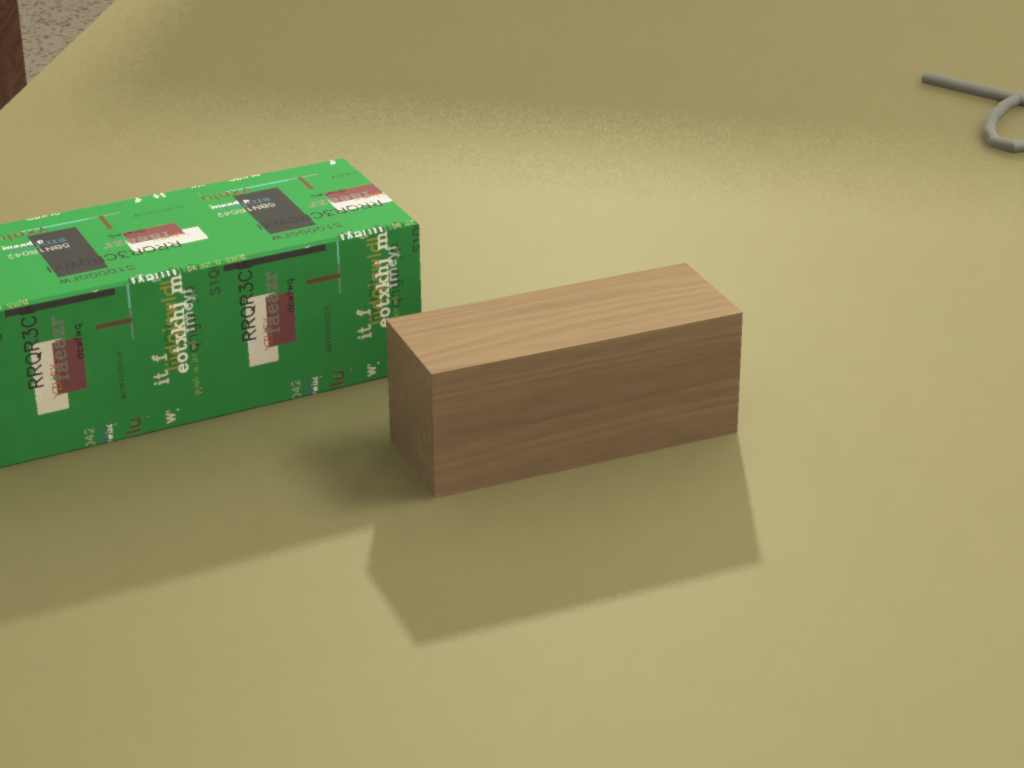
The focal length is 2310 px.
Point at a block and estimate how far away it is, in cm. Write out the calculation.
Pixel: (562, 378)
Endpoints: (389, 412), (740, 346)
Apparent size = √((740 - 389)² + (412 - 346)²) = 357 px
Physical size ≈ 8.5 cm
Distance = focal length · physical size / apparent size = 2310 · 8.5 / 357 = 55.0 cm
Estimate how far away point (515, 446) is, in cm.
53.7
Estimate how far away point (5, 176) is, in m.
0.705
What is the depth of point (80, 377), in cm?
54.7
